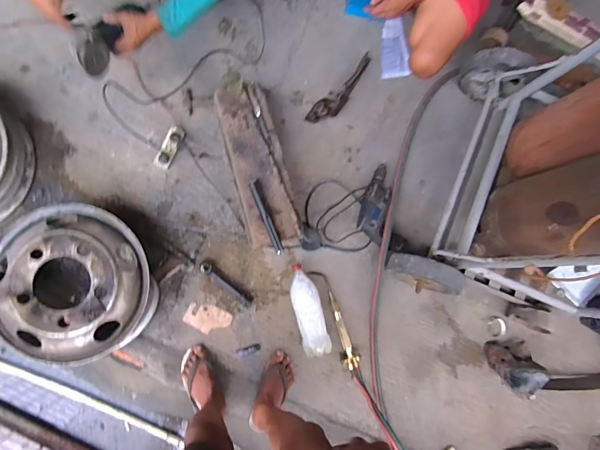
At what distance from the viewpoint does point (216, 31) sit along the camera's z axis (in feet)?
4.657

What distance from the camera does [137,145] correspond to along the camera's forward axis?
1.288 meters

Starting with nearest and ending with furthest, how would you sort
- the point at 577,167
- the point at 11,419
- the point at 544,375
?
the point at 577,167 < the point at 11,419 < the point at 544,375

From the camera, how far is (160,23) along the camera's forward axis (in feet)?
3.619

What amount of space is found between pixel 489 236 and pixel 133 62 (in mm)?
1342

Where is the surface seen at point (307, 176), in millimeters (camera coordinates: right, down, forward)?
(20, -165, 1366)

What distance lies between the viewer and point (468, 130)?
1.530 m

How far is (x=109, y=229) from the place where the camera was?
105.3cm

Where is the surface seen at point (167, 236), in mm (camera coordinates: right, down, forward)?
(-455, 42, 1272)

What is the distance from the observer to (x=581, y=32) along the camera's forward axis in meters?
1.450

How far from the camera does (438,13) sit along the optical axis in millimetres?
1197

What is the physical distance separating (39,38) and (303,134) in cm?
95.5

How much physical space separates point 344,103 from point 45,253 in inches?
42.70

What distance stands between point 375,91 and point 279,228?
2.206 feet

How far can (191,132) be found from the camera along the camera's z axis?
1.341 metres

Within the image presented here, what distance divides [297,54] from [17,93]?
0.981 meters

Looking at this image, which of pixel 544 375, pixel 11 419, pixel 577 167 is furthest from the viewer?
pixel 544 375

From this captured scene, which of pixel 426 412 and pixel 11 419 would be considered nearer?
pixel 11 419

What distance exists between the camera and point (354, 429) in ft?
4.305

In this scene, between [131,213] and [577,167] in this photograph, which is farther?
[131,213]

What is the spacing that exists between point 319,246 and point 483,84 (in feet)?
2.661

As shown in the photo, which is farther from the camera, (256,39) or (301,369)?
(256,39)

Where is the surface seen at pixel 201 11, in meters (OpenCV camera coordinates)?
(-0.291, -0.614, 1.145)
